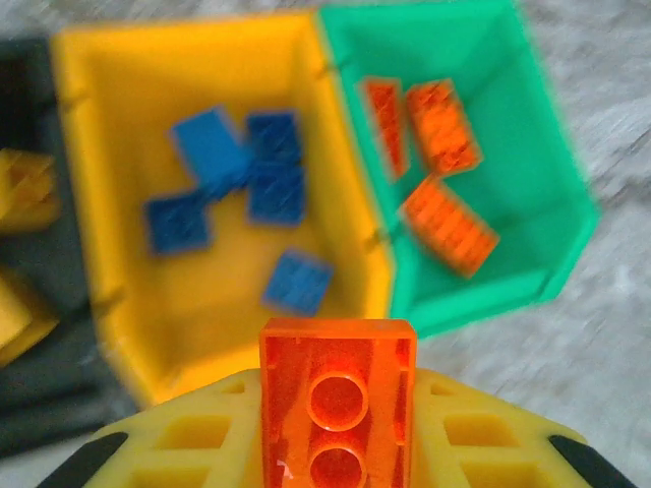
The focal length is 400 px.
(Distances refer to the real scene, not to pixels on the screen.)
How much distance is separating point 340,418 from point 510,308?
198mm

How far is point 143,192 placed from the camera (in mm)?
234

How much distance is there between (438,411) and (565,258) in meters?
0.195

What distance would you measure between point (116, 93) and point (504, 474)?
229mm

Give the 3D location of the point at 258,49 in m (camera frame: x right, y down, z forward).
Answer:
(-0.037, -0.100, 0.203)

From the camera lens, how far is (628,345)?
28.9 cm

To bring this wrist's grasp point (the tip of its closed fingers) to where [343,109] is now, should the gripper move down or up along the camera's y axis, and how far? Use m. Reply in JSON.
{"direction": "up", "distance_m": 0.101}

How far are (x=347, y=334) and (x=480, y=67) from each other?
0.242 metres

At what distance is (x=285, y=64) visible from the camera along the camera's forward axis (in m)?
0.220

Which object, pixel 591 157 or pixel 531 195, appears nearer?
pixel 531 195

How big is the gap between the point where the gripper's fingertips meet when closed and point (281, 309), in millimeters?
151

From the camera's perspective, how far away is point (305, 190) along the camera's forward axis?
0.242 metres

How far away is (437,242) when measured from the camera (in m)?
0.253

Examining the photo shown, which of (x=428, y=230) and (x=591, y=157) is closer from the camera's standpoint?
(x=428, y=230)

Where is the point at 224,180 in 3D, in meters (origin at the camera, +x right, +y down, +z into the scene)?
(-0.060, -0.036, 0.225)

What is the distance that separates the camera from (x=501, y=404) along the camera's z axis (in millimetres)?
72

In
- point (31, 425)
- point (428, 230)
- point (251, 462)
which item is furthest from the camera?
point (428, 230)

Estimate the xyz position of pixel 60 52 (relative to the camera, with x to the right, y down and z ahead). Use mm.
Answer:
(-118, -84, 172)

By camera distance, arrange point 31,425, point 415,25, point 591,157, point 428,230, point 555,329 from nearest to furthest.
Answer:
point 31,425 < point 415,25 < point 428,230 < point 555,329 < point 591,157

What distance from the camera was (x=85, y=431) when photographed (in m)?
0.185

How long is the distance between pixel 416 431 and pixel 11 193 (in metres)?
0.233

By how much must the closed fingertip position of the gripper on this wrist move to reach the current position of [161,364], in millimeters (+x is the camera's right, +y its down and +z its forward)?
(-80, 21, 92)

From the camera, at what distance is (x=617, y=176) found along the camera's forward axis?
0.317m

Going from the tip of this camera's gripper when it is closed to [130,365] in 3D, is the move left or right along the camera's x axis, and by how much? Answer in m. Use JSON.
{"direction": "left", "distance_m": 0.083}

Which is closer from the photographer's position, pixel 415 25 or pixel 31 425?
pixel 31 425

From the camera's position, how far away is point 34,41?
0.561 ft

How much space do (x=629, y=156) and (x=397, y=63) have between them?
0.721 feet
